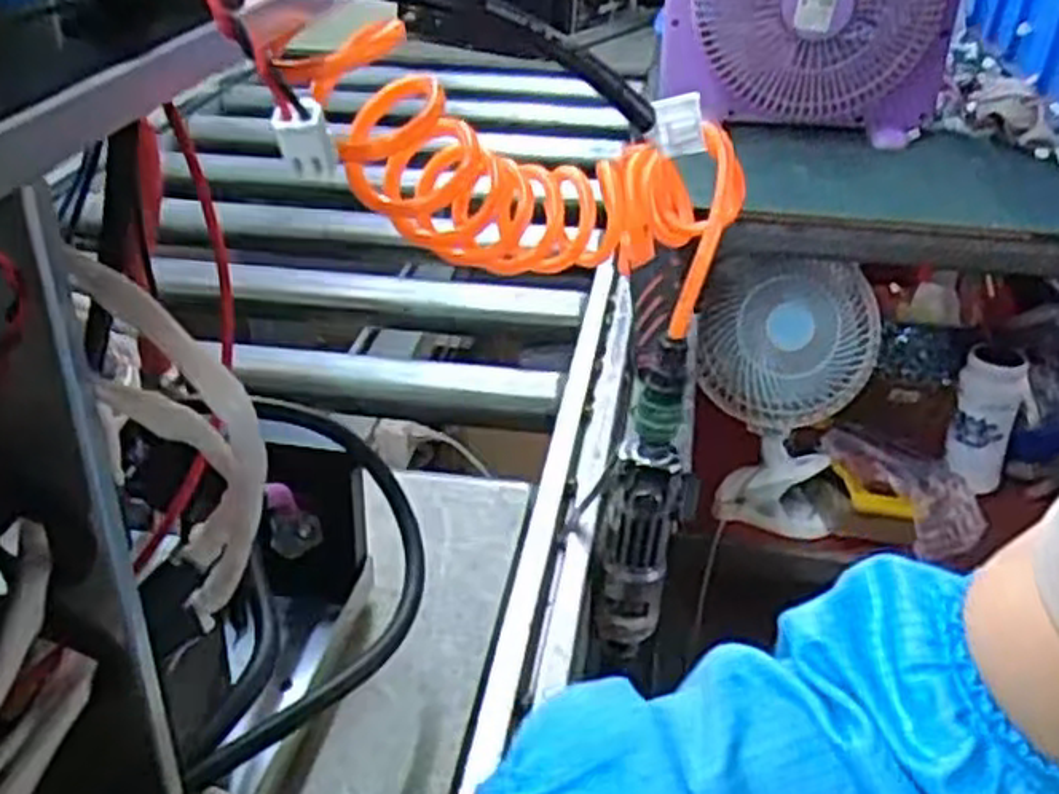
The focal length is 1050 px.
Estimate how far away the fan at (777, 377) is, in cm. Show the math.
Edge pixels: (803, 256), (758, 529)
True span ≈ 31.8 cm
Span in pixels = √((803 − 758)² + (529 − 256)²) = 277 px
Distance = focal length × true span ÷ span in pixels = 1050 × 31.8 ÷ 277 = 120.5 cm
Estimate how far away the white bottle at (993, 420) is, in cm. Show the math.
Edge pixels: (1005, 347), (974, 494)
True span ≈ 18.7 cm
Span in pixels = √((1005 − 974)² + (494 − 347)²) = 150 px
Distance = focal length × true span ÷ span in pixels = 1050 × 18.7 ÷ 150 = 130.9 cm
